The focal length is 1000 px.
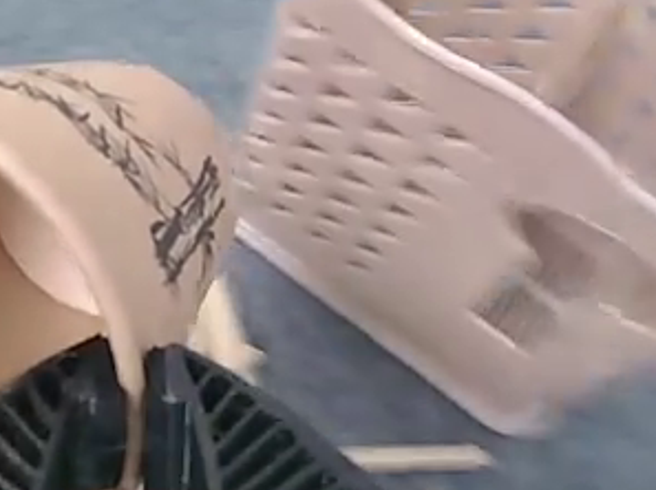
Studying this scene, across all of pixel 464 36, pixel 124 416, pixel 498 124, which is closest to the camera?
pixel 124 416

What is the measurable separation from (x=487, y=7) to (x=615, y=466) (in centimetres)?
16.8

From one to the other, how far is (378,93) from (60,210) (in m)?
0.15

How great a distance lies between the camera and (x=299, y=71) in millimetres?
274

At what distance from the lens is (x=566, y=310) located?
0.963 feet

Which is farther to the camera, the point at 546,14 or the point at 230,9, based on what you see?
the point at 230,9

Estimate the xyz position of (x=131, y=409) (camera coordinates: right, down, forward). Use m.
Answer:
(-0.025, 0.021, 0.127)

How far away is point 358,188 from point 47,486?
20.8 centimetres

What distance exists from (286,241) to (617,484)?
5.50 inches

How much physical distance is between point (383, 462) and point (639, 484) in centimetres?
9.0

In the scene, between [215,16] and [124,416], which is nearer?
[124,416]

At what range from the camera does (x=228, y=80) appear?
0.39 meters

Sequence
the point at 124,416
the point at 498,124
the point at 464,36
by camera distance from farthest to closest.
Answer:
1. the point at 464,36
2. the point at 498,124
3. the point at 124,416

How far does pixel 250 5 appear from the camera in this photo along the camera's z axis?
1.312 feet

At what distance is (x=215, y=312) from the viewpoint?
349mm

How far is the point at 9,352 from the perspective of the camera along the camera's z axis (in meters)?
0.20

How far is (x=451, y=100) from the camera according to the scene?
246 mm

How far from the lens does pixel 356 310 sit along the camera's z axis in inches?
14.35

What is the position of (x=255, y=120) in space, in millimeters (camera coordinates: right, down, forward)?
(-22, -39, 309)

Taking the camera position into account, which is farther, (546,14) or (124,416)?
(546,14)

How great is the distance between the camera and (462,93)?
24.1 centimetres

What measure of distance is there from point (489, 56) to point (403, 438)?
0.435ft

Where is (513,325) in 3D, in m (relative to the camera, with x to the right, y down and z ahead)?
(0.055, 0.024, 0.312)
